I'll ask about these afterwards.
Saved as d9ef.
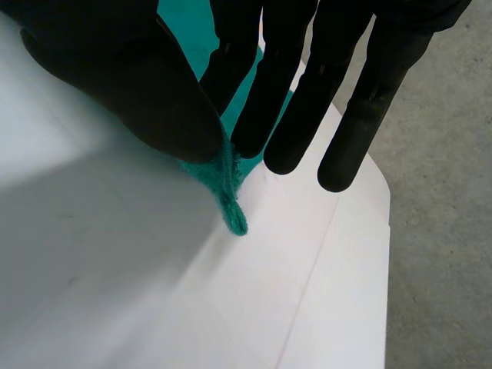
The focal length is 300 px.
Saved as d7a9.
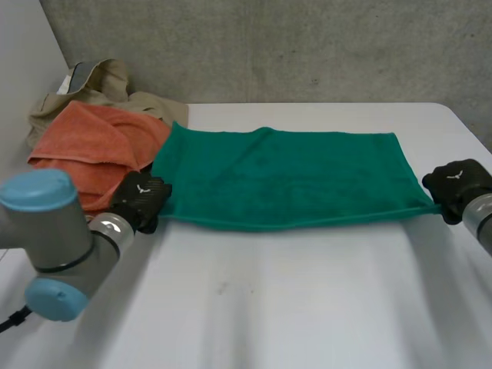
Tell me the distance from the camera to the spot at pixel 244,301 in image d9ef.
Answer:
The spot at pixel 244,301 in image d9ef sits about 0.217 metres away.
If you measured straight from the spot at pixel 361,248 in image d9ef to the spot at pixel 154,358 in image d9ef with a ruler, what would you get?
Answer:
Just about 0.307 metres.
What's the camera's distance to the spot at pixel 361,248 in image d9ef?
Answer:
I'd say 0.390 metres.
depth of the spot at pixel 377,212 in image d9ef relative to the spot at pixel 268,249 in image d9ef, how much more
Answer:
0.241 metres more distance.
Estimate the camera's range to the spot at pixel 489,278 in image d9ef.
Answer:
0.655 metres or so.
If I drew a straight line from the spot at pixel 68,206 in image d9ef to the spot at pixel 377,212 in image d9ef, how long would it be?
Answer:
Approximately 0.467 metres.
